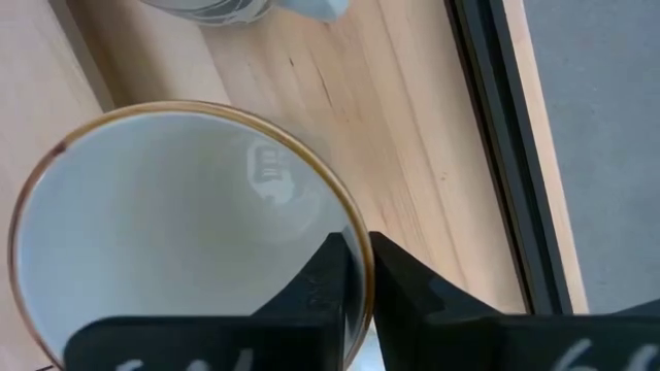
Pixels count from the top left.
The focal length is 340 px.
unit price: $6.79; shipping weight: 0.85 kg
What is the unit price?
The unit price is $6.79.
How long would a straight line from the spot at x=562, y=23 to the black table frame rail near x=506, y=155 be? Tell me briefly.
I'd say 94 centimetres.
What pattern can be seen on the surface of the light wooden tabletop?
The wood shows grain lines with a few small dark marks.
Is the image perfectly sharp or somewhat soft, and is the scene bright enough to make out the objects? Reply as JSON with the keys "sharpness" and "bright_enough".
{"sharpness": "somewhat soft", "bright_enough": true}
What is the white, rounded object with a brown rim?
It looks like a white bowl or plate with a brown edge.
